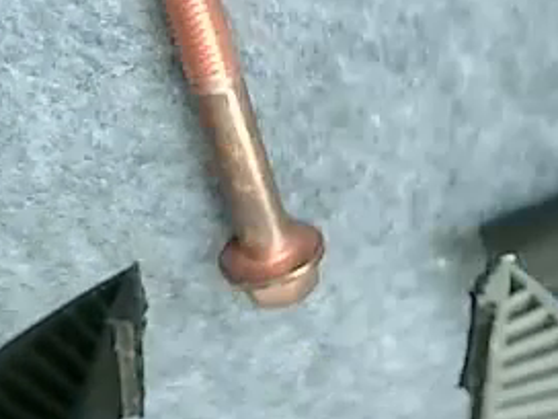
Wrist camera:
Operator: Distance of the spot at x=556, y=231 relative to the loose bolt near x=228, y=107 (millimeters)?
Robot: That's roughly 65 mm.
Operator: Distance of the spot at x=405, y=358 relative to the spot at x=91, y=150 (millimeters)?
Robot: That's roughly 80 mm.
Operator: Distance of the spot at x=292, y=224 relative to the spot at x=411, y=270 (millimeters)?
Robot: That's roughly 27 mm.
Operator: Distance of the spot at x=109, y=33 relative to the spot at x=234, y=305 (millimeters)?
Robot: That's roughly 65 mm.
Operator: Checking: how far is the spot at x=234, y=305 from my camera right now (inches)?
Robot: It's 7.7 in away.
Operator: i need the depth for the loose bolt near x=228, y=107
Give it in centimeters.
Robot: The depth is 16.1 cm.
